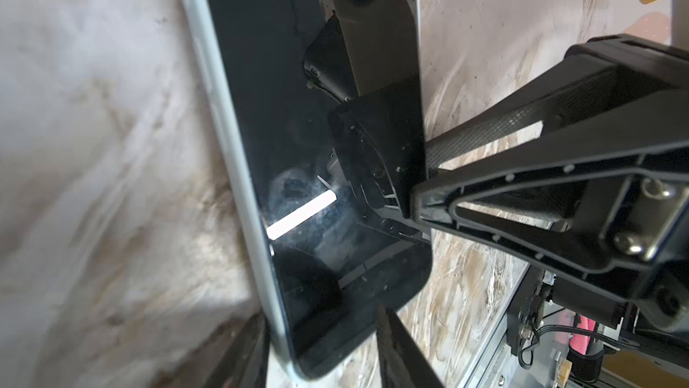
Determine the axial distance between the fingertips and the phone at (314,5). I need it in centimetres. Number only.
3.1

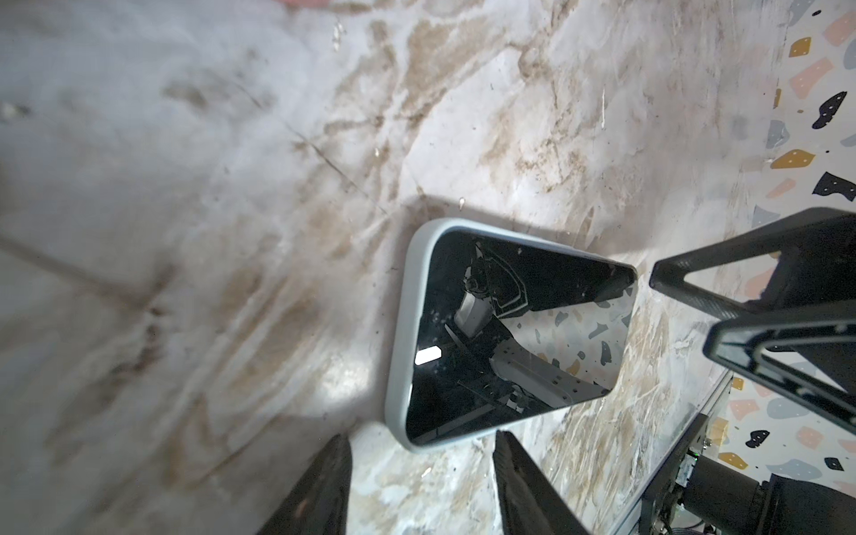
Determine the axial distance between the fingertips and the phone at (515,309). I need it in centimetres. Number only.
3.9

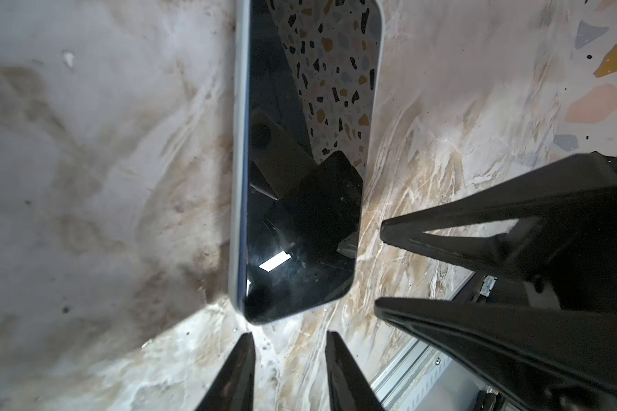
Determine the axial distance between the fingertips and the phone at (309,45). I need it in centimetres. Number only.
5.7

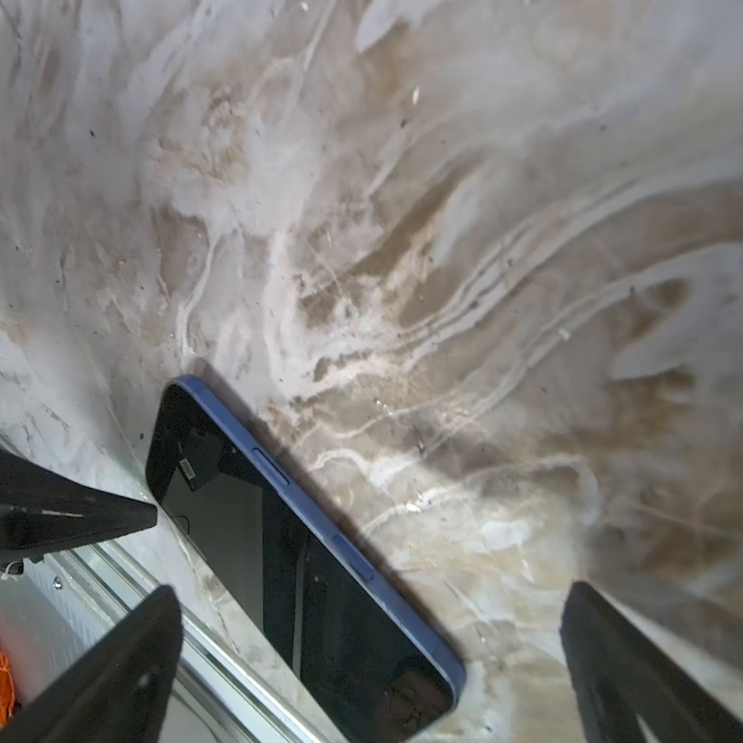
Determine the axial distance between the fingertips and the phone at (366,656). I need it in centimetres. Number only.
2.4

